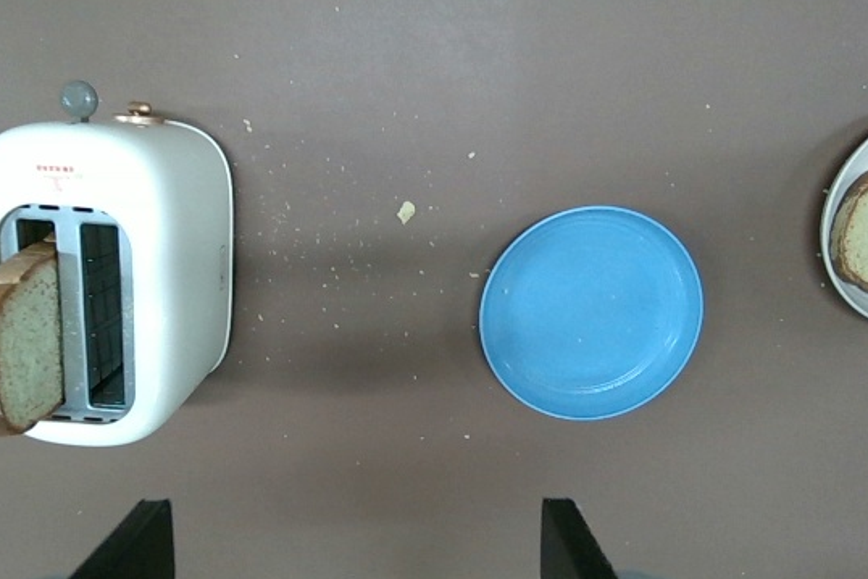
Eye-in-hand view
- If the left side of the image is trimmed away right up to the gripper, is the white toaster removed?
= yes
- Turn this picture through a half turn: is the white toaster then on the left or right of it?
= right
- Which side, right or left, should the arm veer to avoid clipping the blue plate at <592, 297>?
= left
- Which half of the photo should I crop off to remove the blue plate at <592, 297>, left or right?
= right
